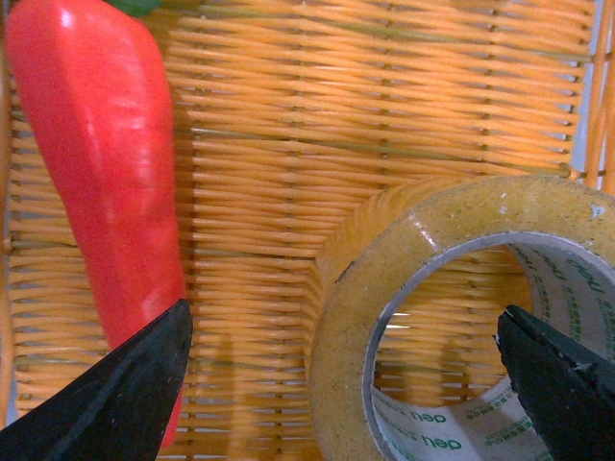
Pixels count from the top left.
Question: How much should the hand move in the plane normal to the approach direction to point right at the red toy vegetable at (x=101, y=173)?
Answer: left 6.7 cm, up 3.1 cm

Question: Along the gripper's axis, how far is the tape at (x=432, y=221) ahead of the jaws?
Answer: 0.6 cm

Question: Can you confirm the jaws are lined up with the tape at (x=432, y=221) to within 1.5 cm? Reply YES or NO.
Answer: NO

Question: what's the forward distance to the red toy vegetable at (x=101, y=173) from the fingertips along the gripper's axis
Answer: 2.4 cm

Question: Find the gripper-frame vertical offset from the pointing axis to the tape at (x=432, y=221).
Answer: up 2.5 cm

